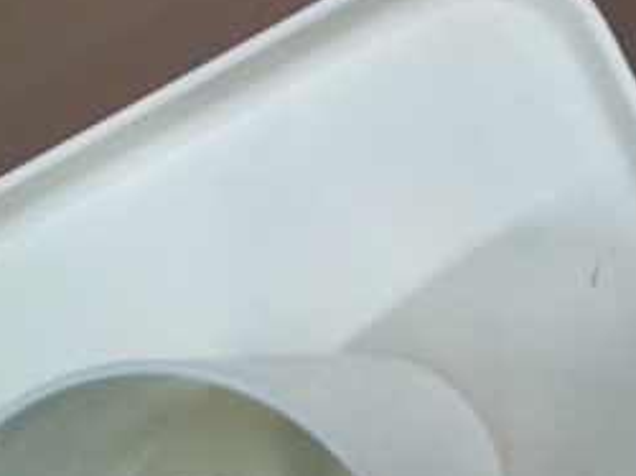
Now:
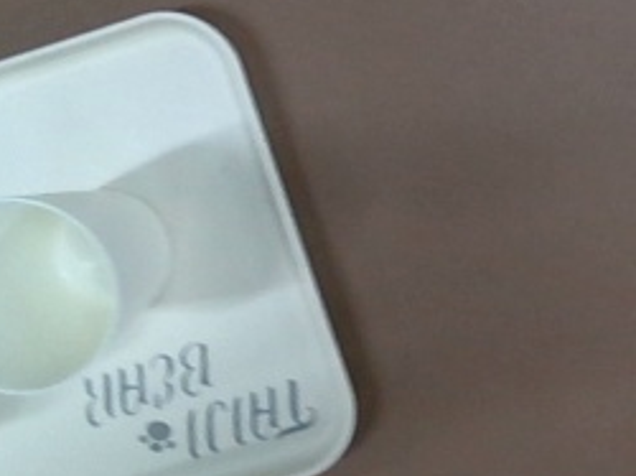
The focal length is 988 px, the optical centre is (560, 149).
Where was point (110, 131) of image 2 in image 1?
[349, 226]
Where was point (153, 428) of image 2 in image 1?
out of view
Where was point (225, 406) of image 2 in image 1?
out of view
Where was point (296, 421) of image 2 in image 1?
out of view
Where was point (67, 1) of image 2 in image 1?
out of view
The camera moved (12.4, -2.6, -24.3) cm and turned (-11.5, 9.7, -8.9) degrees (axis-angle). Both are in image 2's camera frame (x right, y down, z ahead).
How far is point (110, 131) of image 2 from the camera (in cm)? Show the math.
Same point in image 1: (349, 226)
Lens distortion: small
Without the rotation = (349, 226) rotated by (11.5, -9.7, 8.9) degrees = (169, -23)
Disparity in y = -23 - 131 = -154 px
Pixels from centre = -23 - 149 = -172 px
Depth = (focal length × move down - pixels from centre × move ahead) / disparity = (988 × (-2.6) - (-172) × (-24.3)) / (-154) = (-2568.8 - 4179.6) / (-154) = -6748.4 / (-154) = 43.8 cm
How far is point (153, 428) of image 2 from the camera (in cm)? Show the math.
Same point in image 1: out of view, so can't triangulate
Depth by eye ≈ 45.7 cm
